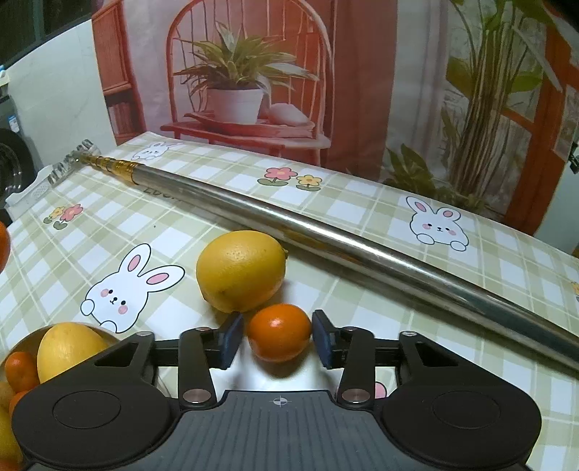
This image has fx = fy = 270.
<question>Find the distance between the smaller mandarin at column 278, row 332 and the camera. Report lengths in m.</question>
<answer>The smaller mandarin at column 278, row 332 sits about 0.140 m away.</answer>
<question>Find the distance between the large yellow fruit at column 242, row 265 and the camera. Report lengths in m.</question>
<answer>The large yellow fruit at column 242, row 265 sits about 0.161 m away.</answer>
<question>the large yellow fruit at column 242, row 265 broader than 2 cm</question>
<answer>yes</answer>
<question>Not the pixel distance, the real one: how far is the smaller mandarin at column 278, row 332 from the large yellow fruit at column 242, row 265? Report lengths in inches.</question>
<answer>Estimated: 1.8 in.</answer>
